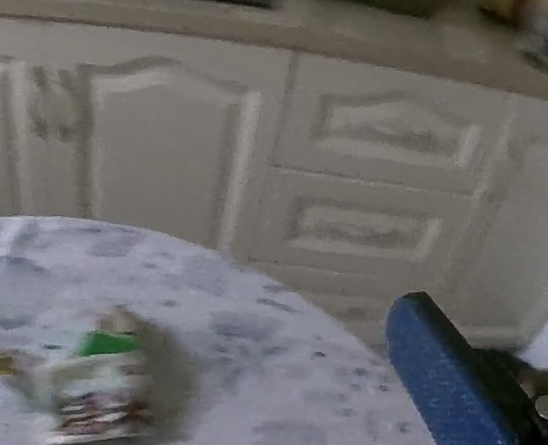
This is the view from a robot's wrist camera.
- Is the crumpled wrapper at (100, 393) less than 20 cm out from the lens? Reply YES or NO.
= NO
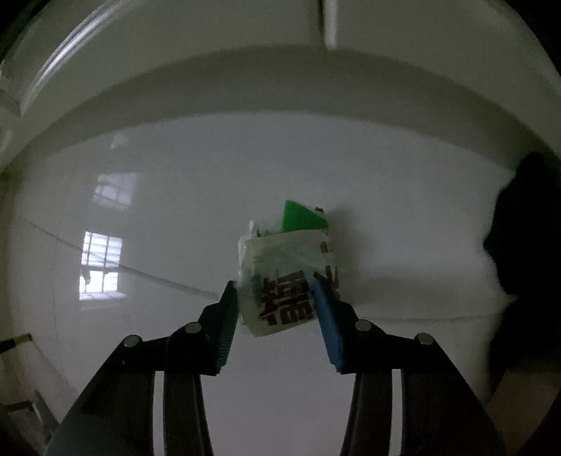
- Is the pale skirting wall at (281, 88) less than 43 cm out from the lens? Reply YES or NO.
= YES
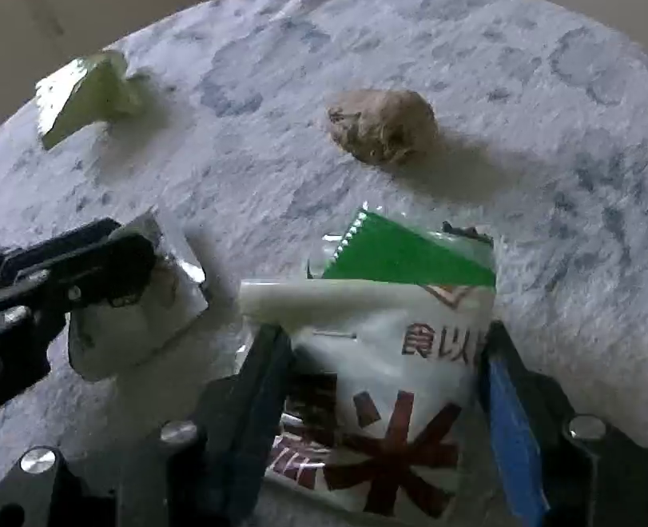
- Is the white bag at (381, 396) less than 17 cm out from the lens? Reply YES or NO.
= YES
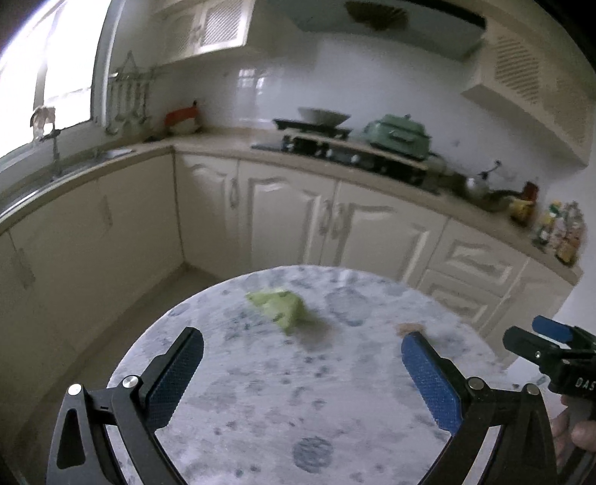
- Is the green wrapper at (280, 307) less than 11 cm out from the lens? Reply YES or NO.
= NO
